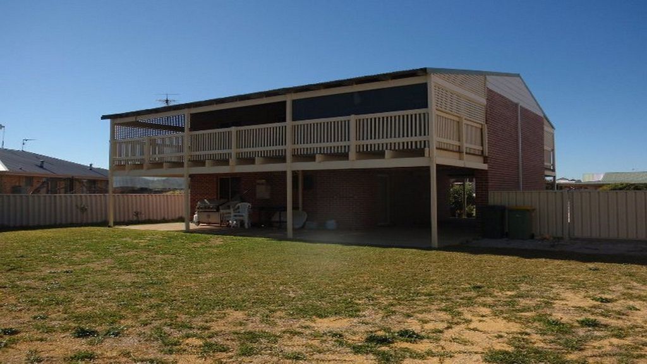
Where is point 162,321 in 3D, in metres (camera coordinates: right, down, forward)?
(-1.66, 1.45, 5.27)

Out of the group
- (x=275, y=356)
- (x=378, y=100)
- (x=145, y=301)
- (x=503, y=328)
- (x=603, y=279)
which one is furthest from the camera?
(x=378, y=100)

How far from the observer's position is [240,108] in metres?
19.6

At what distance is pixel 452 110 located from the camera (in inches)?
531

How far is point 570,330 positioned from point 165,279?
18.4 ft

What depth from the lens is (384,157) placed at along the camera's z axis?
13.4 m

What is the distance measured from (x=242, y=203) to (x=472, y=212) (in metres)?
13.6

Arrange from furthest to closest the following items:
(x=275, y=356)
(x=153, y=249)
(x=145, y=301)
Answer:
1. (x=153, y=249)
2. (x=145, y=301)
3. (x=275, y=356)

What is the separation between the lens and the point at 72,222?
2039 centimetres

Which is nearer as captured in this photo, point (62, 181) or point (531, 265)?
point (531, 265)

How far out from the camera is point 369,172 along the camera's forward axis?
1711 centimetres

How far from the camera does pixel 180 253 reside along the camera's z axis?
439 inches

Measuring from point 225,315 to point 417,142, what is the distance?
8200 mm

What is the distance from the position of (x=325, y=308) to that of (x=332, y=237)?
8.54m

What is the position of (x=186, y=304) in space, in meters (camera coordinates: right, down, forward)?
(-1.63, 1.46, 6.09)

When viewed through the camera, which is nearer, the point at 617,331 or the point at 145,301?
the point at 617,331

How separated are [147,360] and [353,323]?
2061mm

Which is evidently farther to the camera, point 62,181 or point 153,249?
point 62,181

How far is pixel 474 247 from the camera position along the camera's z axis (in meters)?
12.1

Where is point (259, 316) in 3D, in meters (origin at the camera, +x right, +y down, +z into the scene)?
(-0.69, 1.46, 5.50)

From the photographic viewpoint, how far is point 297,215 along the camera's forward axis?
17.5 meters

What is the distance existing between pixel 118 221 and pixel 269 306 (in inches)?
690

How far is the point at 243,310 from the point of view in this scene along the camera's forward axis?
5.79 meters
